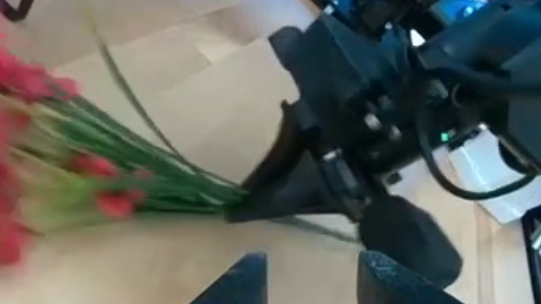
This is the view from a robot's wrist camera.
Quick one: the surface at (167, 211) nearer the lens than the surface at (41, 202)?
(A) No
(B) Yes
A
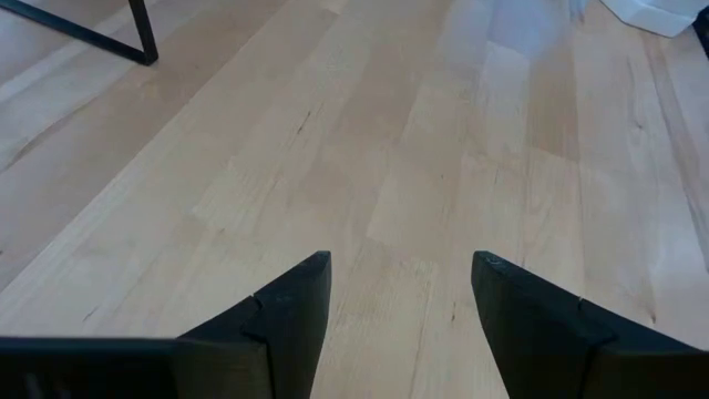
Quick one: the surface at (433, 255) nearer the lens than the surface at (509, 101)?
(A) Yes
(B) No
A
